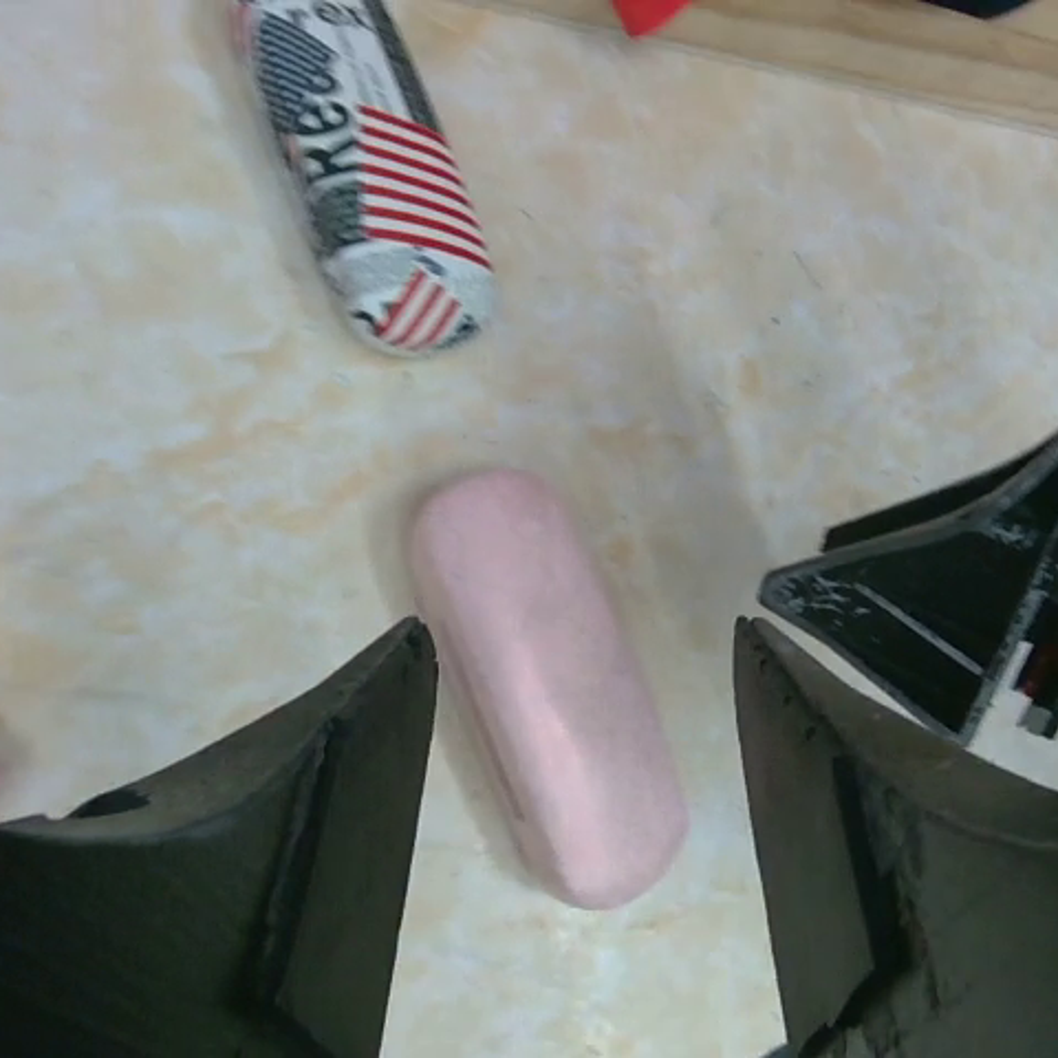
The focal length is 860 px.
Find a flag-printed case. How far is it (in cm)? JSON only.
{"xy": [395, 230], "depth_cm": 30.3}
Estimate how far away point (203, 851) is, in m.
0.061
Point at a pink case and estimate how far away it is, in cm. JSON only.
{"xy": [536, 655], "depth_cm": 29.1}
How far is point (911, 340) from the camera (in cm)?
45.7
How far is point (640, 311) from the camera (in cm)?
38.7
